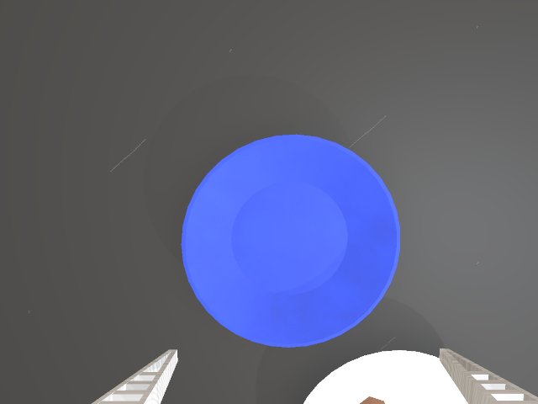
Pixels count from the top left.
the plate near [291, 241] forward offset from the jaw tips along the approach axis (centimetres) ... 17.9
sideways offset of the point at [493, 100] from fingertips (centimetres) ... right: 16.8
lateral correction for the point at [130, 103] ... left
hand lateral shift for the point at [441, 263] (centimetres) ... right: 13.4
the point at [441, 263] distance to camera (centimetres) ... 33.3
forward reach from the gripper tips to the point at [493, 100] (centimetres) ... 19.0
TCP vertical move in camera frame for the point at [130, 103] ... up
